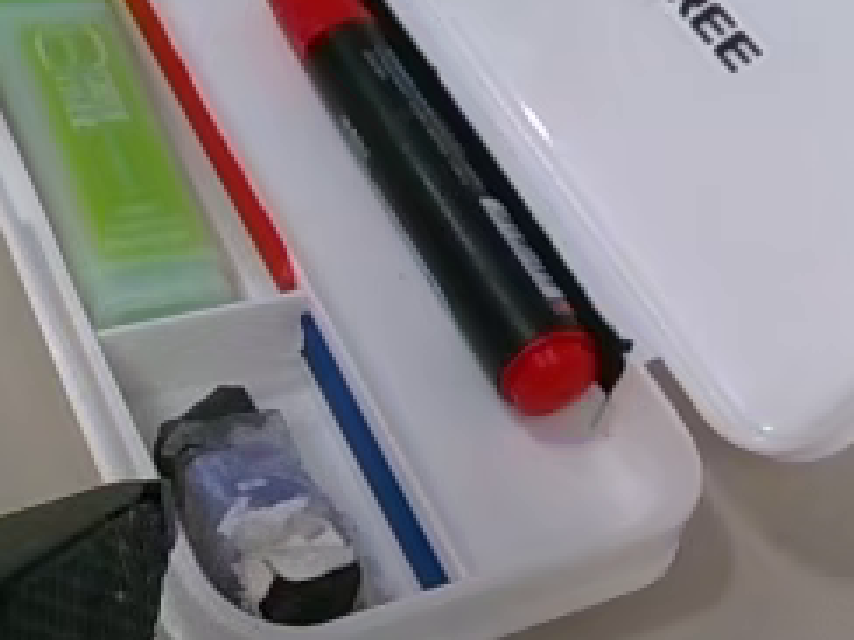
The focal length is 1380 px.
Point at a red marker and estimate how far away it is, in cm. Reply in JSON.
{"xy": [509, 306], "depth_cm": 23.4}
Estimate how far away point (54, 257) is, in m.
0.217
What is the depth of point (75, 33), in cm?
25.2
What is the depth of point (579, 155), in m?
0.259
